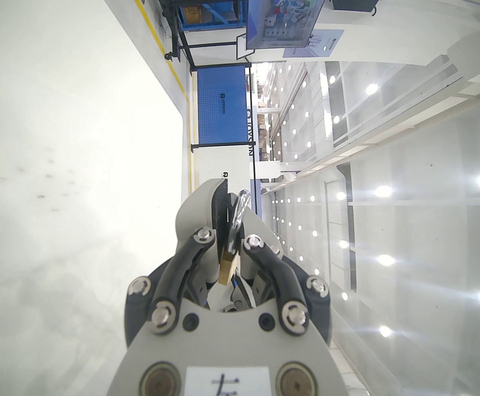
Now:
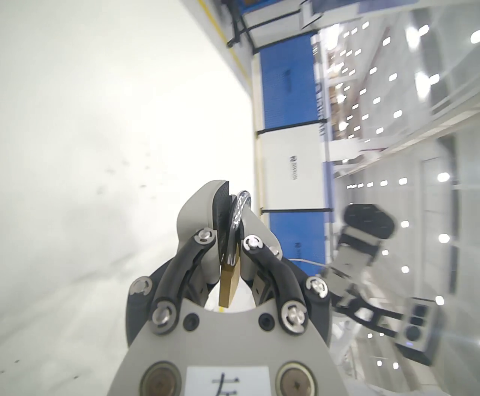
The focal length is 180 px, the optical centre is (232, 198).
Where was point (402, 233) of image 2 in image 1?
[313, 240]
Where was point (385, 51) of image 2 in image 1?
[302, 92]
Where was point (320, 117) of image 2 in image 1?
[250, 139]
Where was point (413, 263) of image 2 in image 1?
[322, 266]
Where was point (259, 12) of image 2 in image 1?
[199, 34]
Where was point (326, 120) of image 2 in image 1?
[255, 142]
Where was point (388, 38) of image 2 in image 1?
[304, 82]
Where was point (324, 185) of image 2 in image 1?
[252, 200]
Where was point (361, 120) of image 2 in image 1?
[283, 146]
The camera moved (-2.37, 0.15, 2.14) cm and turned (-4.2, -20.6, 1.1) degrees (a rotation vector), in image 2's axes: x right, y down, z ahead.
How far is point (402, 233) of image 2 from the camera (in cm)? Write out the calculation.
Match in image 1: (313, 240)
Lens distortion: too large to triangulate
Estimated depth ≈ 503.6 cm
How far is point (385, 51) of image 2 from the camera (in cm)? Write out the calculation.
Match in image 1: (302, 92)
Lens distortion: too large to triangulate
Estimated depth ≈ 452.7 cm
